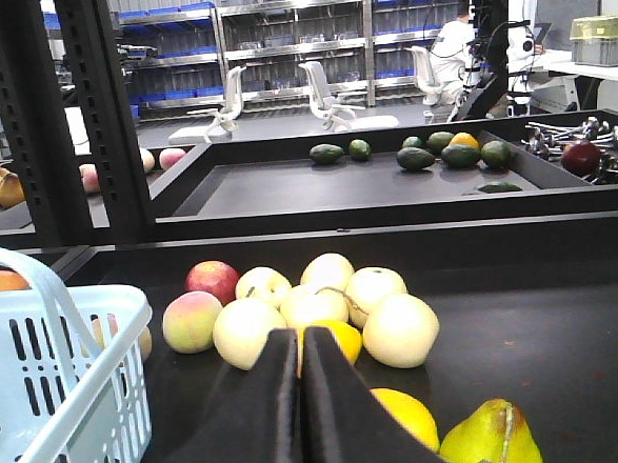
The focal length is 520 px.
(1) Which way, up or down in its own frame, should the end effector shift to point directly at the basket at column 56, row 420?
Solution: The gripper should go down.
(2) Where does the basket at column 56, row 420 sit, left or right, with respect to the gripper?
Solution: I'm going with left.
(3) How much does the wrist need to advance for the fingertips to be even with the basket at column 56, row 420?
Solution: Close to 159mm.
